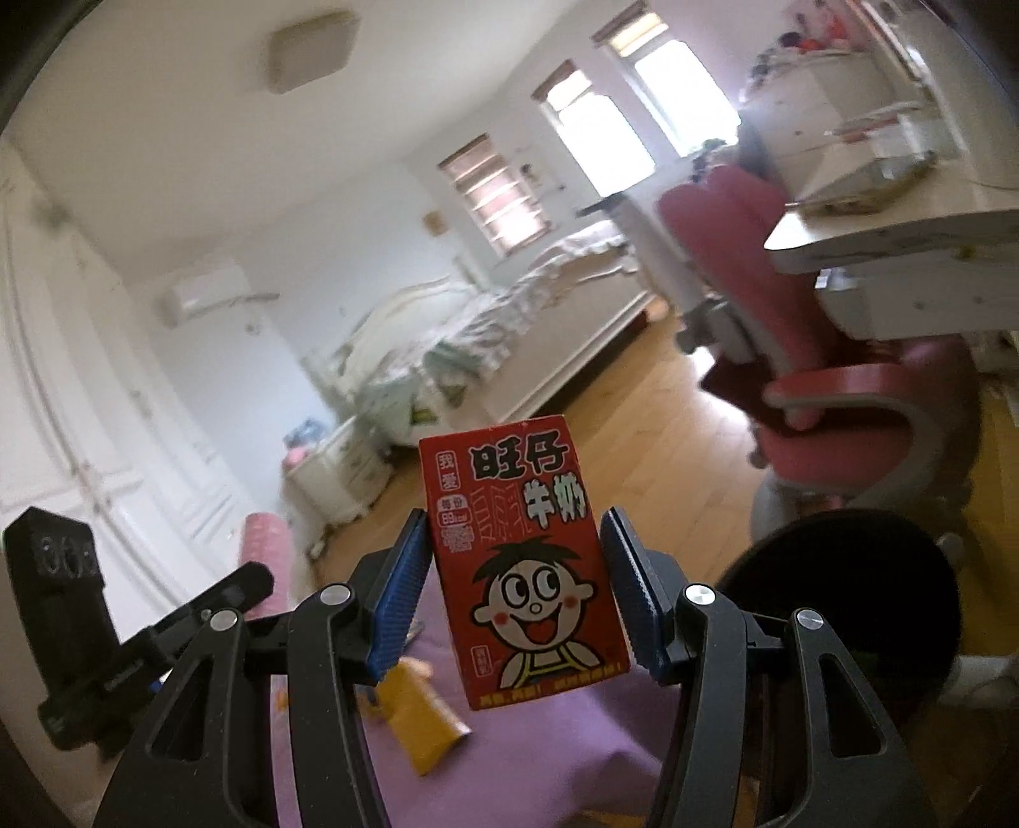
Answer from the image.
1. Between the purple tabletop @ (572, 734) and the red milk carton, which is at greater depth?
purple tabletop
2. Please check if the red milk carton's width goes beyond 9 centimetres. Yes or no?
no
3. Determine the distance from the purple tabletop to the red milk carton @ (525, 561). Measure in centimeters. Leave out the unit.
22.1
